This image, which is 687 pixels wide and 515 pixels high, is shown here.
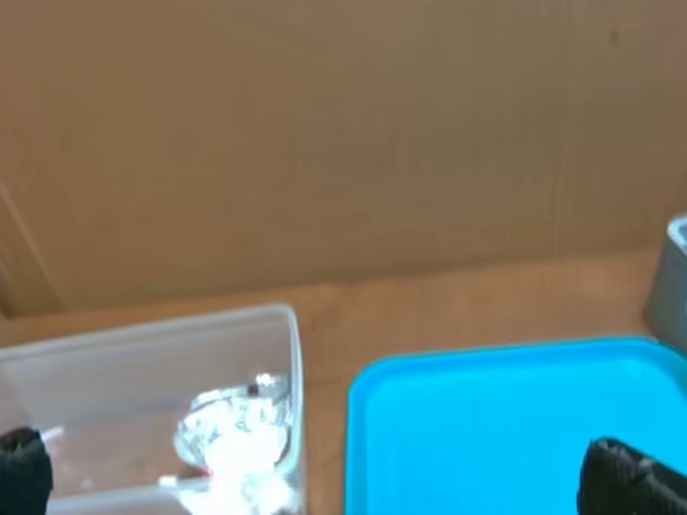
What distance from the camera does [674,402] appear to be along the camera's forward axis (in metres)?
0.471

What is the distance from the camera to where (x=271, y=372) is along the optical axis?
1.786 feet

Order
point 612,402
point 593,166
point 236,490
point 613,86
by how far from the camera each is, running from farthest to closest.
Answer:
point 593,166 → point 613,86 → point 612,402 → point 236,490

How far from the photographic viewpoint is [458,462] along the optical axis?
454 millimetres

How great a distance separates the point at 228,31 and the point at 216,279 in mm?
315

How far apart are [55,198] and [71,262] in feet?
0.315

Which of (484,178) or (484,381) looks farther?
(484,178)

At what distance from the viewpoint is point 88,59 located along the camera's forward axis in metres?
0.582

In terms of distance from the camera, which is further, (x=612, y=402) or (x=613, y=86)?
(x=613, y=86)

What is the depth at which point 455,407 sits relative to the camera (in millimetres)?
501

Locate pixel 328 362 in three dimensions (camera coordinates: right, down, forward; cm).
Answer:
(-1.7, 10.8, 57.5)

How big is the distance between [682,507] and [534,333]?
51.8 cm

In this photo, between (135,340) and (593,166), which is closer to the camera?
(135,340)

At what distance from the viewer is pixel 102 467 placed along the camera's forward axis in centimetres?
50.2

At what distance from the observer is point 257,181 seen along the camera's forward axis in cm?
65.2

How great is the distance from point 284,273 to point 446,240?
20.7 cm

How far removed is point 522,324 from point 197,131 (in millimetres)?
407

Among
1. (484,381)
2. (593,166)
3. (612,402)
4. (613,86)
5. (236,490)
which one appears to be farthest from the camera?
(593,166)

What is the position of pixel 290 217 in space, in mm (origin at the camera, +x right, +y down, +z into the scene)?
(-65, -48, 677)

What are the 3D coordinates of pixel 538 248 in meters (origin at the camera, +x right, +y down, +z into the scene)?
(0.234, -0.010, 0.686)

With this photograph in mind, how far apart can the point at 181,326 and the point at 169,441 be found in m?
0.110

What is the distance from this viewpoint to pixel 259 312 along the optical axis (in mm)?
511

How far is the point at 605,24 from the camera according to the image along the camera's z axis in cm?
54.5
